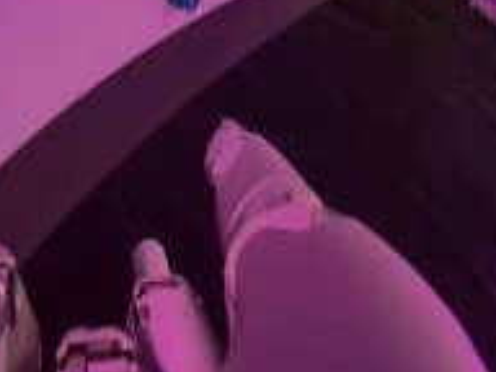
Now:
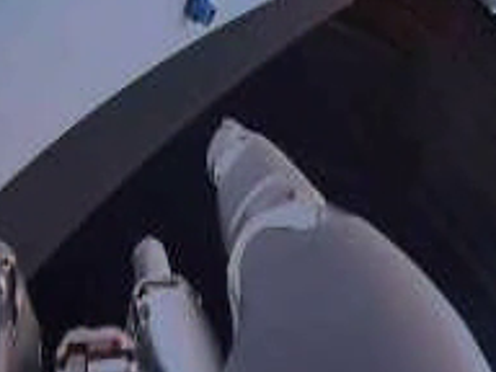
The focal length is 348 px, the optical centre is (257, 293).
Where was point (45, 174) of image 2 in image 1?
[28, 167]
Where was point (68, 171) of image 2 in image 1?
[52, 164]
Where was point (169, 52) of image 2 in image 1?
[152, 41]
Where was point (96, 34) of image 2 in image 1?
[77, 24]
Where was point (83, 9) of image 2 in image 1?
out of view
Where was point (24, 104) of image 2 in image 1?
[4, 97]
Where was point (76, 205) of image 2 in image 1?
[61, 197]
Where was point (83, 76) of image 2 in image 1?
[64, 66]
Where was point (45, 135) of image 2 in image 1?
[26, 128]
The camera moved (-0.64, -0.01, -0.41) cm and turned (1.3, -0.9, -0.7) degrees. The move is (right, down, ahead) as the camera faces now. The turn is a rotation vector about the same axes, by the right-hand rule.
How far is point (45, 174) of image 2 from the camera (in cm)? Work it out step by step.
Match in image 1: (28, 167)
Lens distortion: too large to triangulate
Estimated depth ≈ 23.6 cm
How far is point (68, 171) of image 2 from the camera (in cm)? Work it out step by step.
Match in image 1: (52, 164)
Lens distortion: too large to triangulate
Estimated depth ≈ 26.2 cm
